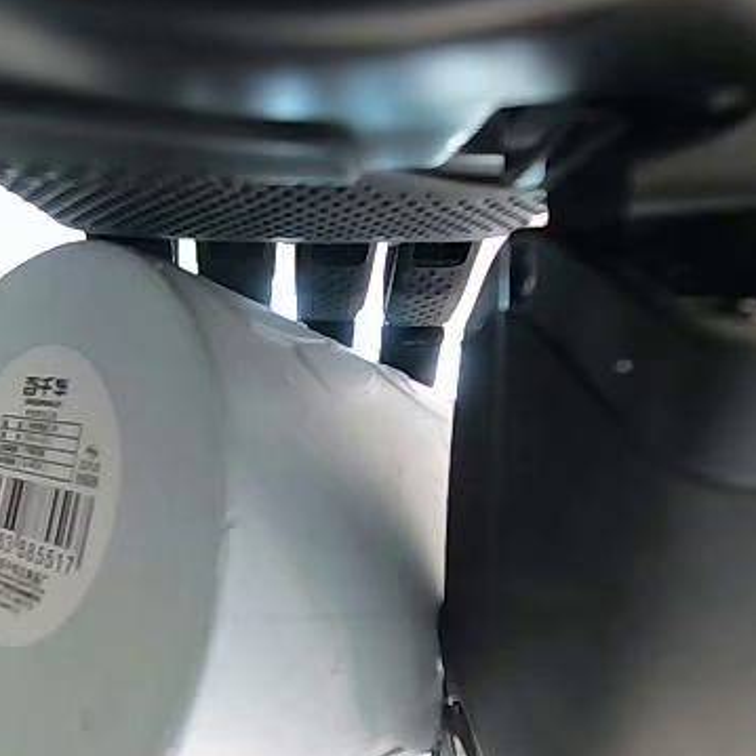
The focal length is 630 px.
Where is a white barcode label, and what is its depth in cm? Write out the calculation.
Pixel: (32, 525)
Endpoints: (17, 645), (54, 348)
Apparent size = √((54 − 17)² + (645 − 348)²) = 299 px
True size ≈ 3.2 cm
Depth = focal length × true size / apparent size = 630 × 3.2 / 299 = 6.7 cm
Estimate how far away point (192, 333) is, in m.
0.06
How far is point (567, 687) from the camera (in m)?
0.05
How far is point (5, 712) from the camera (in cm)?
6.3
